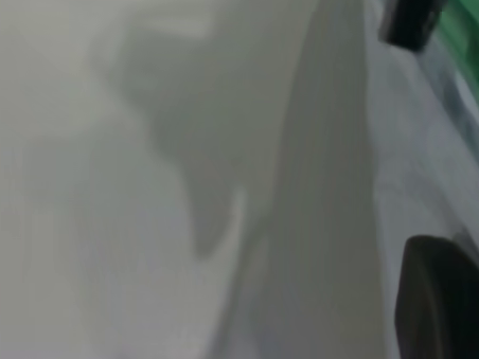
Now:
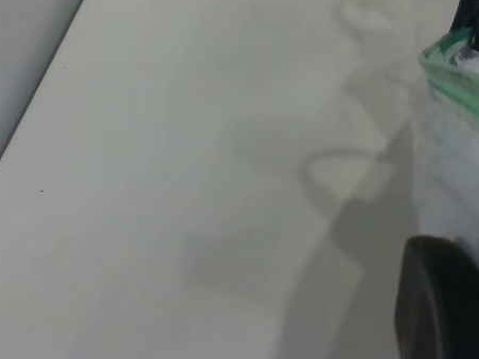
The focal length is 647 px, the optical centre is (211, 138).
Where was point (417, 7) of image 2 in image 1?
out of view
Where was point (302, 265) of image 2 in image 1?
[36, 139]
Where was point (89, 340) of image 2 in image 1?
out of view
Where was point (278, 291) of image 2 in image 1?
[7, 178]
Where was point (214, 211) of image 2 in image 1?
out of view
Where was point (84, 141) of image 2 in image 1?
out of view
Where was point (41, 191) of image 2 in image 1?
out of view
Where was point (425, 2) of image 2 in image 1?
out of view
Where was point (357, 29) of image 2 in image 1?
out of view
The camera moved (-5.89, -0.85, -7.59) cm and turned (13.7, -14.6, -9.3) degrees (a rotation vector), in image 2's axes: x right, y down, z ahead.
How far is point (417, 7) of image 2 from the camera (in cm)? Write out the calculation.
Match in image 1: out of view, so can't triangulate
Estimated depth ≈ 45.9 cm
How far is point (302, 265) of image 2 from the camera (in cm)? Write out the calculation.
Match in image 1: (36, 139)
Lens distortion: small
With the camera's turn undone = (36, 139) rotated by (-13.7, 14.6, 9.3) degrees = (192, 279)
Shift in x = 192 - 302 = -110 px
Pixels from centre = 192 - 211 = -19 px
Depth = (focal length * move right - pixels from centre * move ahead) / shift = (647 * (-5.89) - (-19) * (-7.59)) / (-110) = (-3810.83 - 144.21) / (-110) = -3955.04 / (-110) = 36.0 cm
